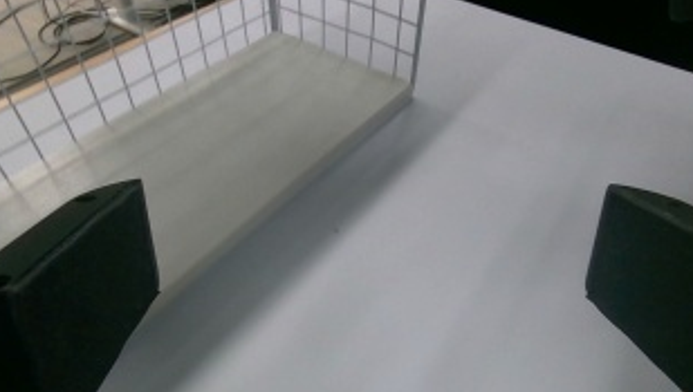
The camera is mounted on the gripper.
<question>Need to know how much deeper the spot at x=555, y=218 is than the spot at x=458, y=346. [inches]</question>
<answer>roughly 2.8 inches</answer>
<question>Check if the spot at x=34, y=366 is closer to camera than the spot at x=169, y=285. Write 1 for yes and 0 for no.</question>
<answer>1</answer>
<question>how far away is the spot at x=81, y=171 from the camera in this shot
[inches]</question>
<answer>roughly 12.7 inches</answer>
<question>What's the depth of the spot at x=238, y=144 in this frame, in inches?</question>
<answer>roughly 13.6 inches</answer>
